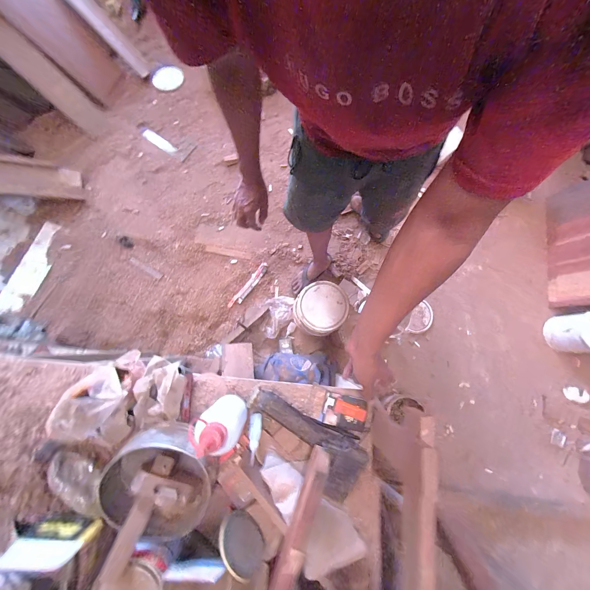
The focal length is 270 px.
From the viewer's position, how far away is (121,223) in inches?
58.83

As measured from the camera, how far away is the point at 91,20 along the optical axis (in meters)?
1.68

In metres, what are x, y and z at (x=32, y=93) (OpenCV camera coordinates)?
(-1.693, -1.300, 1.711)

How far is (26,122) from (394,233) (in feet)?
7.62

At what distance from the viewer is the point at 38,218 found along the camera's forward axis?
1551 mm

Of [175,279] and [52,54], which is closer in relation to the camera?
[175,279]

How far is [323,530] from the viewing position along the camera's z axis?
49.9 cm

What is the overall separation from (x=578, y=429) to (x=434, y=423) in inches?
27.43

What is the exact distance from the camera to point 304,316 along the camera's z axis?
924mm

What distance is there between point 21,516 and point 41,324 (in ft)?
3.82

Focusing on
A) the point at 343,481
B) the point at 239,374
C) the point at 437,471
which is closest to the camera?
the point at 343,481

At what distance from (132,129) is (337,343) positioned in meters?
1.82

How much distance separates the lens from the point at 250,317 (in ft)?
4.35

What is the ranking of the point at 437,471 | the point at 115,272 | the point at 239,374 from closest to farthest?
the point at 239,374 → the point at 437,471 → the point at 115,272

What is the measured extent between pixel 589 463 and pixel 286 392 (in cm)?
172.8

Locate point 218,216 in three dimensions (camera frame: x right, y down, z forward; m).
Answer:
(-0.434, -0.450, 1.514)

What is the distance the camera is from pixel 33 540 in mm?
421

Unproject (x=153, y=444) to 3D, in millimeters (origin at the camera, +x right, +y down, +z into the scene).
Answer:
(-238, 250, 444)

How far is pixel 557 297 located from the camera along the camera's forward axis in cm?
140.3

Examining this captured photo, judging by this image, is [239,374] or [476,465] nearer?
[239,374]

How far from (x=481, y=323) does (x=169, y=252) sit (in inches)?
69.52

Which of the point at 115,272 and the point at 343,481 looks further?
the point at 115,272

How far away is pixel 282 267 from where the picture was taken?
1.43m
